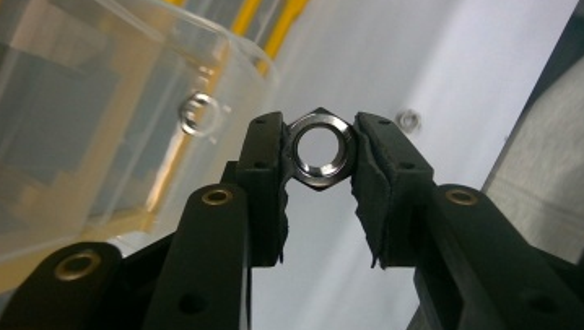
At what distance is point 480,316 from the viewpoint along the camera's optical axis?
2.06 inches

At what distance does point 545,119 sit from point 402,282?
24.6 cm

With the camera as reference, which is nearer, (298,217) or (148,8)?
(148,8)

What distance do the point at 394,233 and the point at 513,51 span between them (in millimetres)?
377

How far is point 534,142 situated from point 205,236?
441 millimetres

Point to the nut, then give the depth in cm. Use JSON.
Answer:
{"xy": [322, 148], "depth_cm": 37.7}

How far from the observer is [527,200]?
1.277 ft

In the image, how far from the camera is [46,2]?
0.12 meters

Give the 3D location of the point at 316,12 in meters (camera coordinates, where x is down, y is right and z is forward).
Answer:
(-0.172, 0.027, 0.390)

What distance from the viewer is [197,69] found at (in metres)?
0.26

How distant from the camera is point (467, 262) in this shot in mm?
56

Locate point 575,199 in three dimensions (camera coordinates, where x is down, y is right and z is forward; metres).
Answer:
(0.036, 0.295, 0.363)

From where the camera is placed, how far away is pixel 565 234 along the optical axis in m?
0.36

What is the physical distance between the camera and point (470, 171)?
0.37 metres

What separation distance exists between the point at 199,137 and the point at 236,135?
0.07m

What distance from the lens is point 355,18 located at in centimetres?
38.4

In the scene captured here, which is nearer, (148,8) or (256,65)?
(148,8)

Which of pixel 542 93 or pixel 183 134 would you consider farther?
pixel 542 93
